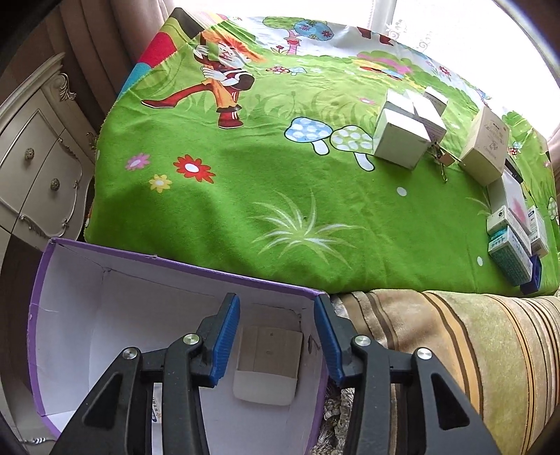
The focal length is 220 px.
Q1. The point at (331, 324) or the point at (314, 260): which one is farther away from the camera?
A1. The point at (314, 260) is farther.

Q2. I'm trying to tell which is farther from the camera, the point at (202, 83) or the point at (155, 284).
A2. My answer is the point at (202, 83).

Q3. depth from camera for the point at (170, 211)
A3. Close to 13.7 cm.

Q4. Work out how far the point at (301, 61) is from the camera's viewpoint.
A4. Close to 29.0 cm.

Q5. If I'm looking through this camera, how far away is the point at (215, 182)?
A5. Close to 16.1 cm.

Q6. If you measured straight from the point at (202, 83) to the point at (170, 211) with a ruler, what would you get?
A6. I'd say 20.1 cm.

